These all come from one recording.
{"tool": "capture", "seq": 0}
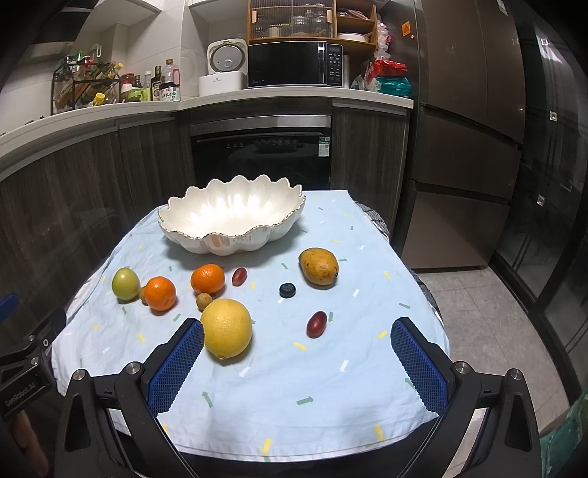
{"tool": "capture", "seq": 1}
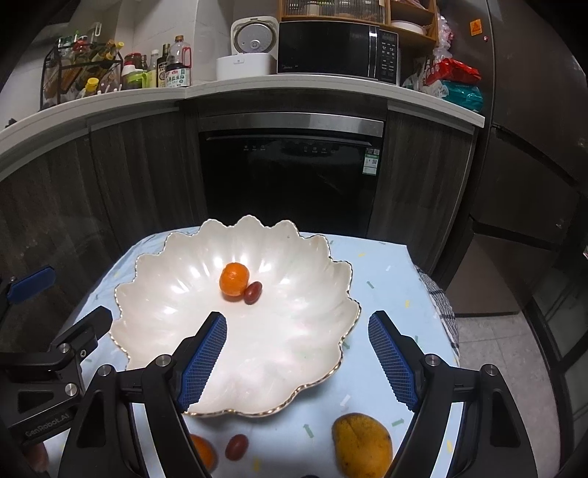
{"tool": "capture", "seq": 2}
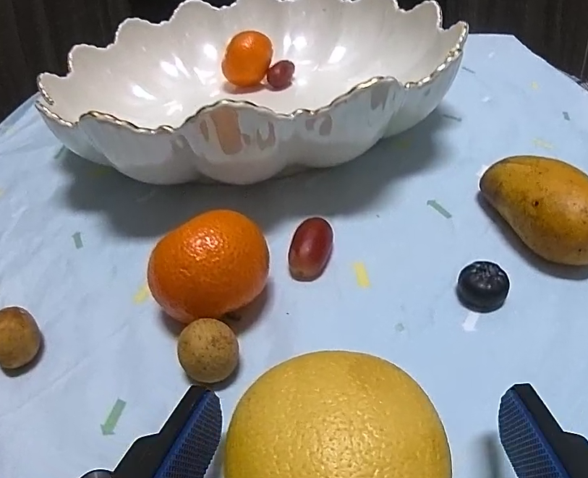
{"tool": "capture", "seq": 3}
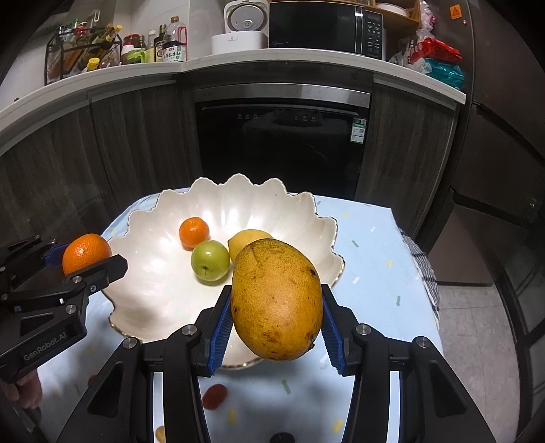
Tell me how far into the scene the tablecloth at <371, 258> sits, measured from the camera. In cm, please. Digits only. 28.3
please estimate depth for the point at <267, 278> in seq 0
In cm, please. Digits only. 32.0
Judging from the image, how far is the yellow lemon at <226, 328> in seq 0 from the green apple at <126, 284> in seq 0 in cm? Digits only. 18.6
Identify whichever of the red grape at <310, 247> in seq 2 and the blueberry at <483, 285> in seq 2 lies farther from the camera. red grape
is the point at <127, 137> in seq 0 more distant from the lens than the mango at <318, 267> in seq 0 Yes.
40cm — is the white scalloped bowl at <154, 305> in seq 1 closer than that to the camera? Yes.
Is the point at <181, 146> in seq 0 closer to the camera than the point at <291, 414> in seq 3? No.
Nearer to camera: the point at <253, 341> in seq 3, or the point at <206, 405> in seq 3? point at <253, 341> in seq 3
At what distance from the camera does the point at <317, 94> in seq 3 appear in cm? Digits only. 52.6
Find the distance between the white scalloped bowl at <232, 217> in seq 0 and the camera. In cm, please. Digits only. 48.1
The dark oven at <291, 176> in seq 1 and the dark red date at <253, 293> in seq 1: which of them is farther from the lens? dark oven
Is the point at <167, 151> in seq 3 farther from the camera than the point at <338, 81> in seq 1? Yes.
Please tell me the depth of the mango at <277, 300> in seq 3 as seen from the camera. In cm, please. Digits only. 9.0
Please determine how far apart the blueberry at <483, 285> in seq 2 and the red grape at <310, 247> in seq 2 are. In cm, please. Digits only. 7.2
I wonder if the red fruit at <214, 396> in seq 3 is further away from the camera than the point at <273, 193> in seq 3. No.
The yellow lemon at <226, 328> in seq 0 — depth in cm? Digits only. 19.2
